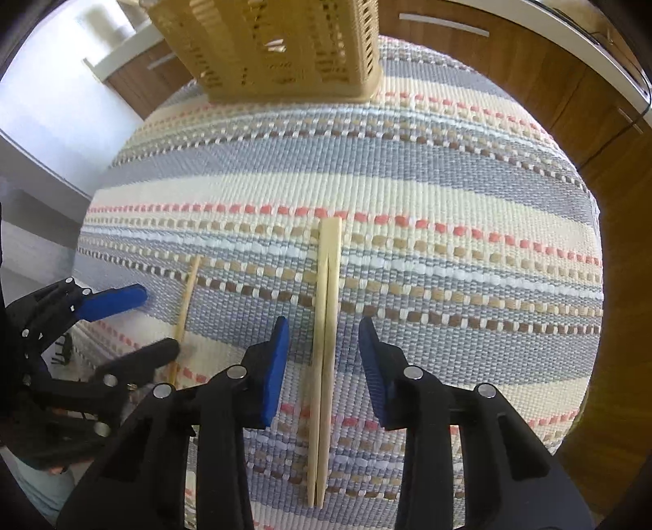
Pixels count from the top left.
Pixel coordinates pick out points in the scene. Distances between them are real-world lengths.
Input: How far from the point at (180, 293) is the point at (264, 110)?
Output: About 0.175 m.
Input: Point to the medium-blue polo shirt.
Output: I don't see any medium-blue polo shirt in this image.
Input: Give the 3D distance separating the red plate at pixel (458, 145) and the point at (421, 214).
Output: This photo doesn't show any red plate.
